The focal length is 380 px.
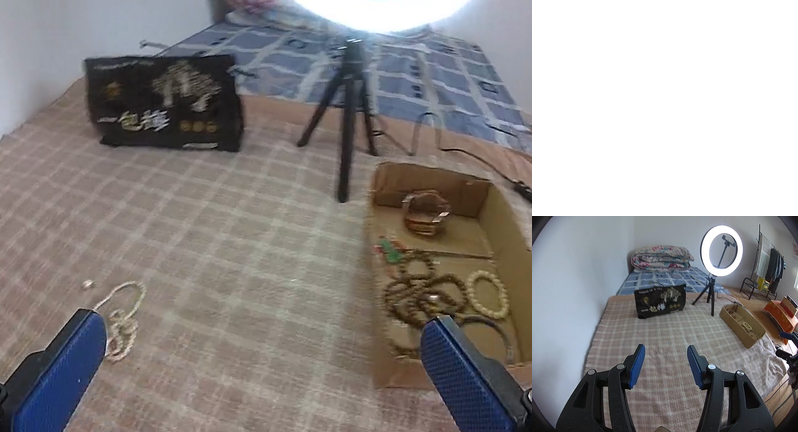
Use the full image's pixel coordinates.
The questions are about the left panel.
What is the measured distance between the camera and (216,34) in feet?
3.688

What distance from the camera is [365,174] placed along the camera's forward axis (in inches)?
20.53

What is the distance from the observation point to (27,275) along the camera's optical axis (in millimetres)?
359

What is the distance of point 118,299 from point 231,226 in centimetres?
15.4

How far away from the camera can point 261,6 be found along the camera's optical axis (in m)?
1.121

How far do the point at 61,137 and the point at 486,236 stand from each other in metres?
0.666

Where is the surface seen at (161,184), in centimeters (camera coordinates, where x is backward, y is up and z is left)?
(-48.6, 4.0, 13.8)

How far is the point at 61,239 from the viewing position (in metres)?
0.403

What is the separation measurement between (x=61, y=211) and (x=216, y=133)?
0.790 ft

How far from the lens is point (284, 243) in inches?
16.37

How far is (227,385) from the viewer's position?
0.291m

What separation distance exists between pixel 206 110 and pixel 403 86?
55.6cm

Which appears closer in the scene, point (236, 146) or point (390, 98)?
point (236, 146)

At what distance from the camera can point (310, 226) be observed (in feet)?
1.432

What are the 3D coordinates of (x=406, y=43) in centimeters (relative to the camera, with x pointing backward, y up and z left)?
(-110.4, 56.6, -46.8)

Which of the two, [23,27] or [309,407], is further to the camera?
[23,27]

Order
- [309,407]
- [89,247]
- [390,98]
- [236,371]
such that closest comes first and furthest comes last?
[309,407] → [236,371] → [89,247] → [390,98]
